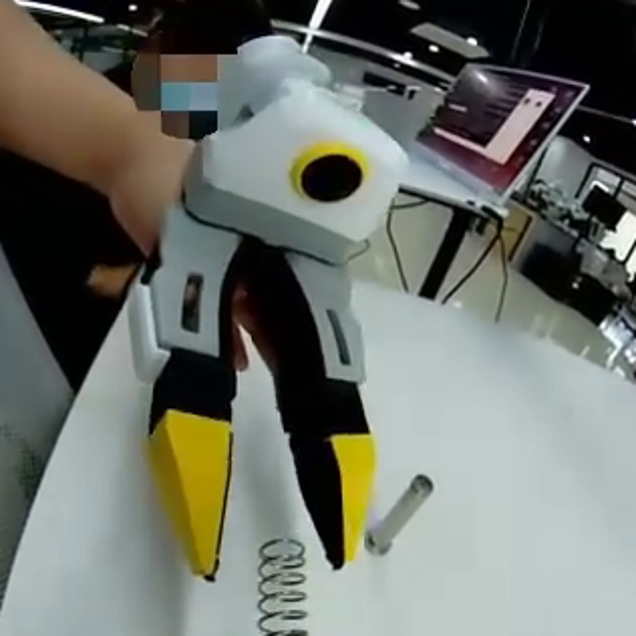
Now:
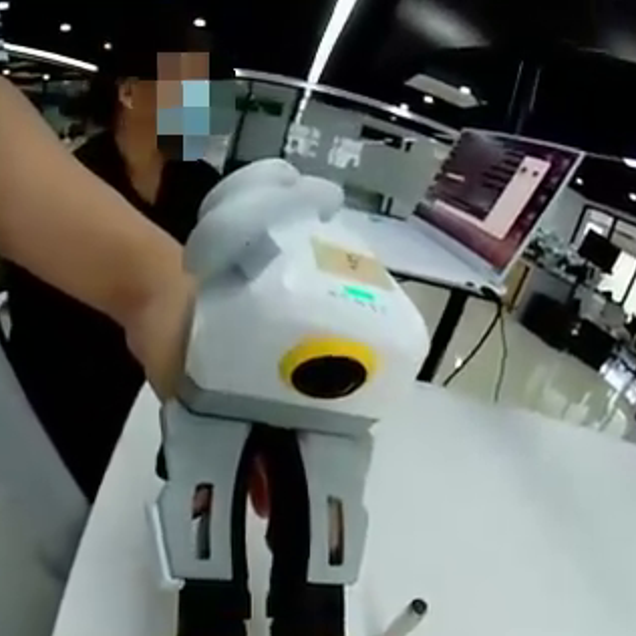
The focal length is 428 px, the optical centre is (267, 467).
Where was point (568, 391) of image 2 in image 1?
[567, 343]
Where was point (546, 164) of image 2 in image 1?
[550, 95]
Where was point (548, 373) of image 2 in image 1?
[548, 323]
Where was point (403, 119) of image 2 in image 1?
[407, 67]
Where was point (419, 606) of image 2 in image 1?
[423, 483]
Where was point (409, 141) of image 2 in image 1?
[413, 89]
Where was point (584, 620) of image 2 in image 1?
[589, 537]
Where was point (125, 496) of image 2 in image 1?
[111, 383]
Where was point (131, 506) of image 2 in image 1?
[117, 392]
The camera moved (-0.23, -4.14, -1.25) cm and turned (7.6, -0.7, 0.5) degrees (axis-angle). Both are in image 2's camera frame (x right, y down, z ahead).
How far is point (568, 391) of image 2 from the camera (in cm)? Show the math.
Same point in image 1: (567, 343)
Lens distortion: too large to triangulate
Depth by eye ≈ 291.3 cm
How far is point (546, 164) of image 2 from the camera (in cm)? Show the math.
Same point in image 1: (550, 95)
Lens distortion: too large to triangulate
Depth by eye ≈ 38.3 cm
